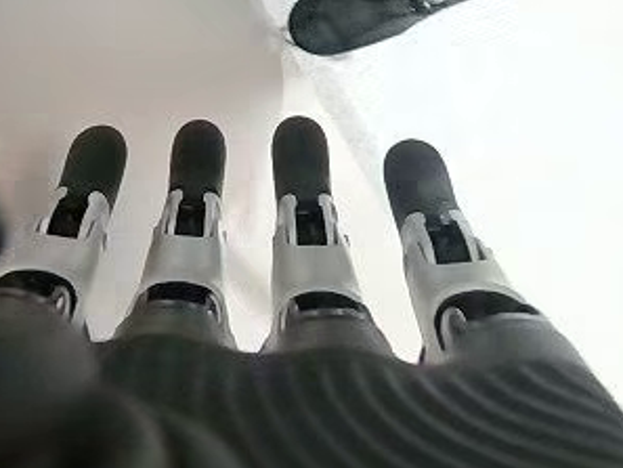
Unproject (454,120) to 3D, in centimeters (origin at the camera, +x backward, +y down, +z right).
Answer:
(-53.0, -9.4, 11.4)

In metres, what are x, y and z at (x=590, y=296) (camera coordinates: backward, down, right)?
(-0.563, 0.046, 0.218)

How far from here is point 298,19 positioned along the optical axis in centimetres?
49.7

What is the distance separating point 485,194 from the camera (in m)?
0.545

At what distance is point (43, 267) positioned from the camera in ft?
0.313

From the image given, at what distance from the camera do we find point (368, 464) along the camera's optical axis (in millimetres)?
62

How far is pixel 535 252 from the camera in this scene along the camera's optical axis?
1.822 feet

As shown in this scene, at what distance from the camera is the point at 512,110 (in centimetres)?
52.9

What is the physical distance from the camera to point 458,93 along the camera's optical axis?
525mm

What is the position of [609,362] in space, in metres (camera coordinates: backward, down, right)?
(-0.575, 0.099, 0.234)

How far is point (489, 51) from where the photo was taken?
20.36 inches

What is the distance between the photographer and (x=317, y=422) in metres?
0.065
